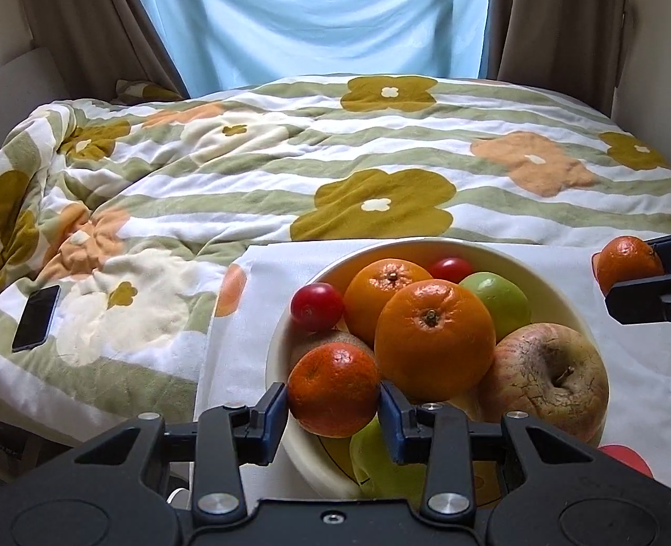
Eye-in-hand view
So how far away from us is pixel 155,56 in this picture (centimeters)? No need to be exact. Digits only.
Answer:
124
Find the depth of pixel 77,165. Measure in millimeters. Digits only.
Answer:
796
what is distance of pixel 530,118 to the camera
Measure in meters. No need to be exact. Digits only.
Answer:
0.91
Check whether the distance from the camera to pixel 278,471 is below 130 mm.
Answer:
no
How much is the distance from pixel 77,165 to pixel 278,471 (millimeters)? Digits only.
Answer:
940
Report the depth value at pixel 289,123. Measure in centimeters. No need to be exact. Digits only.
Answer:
94
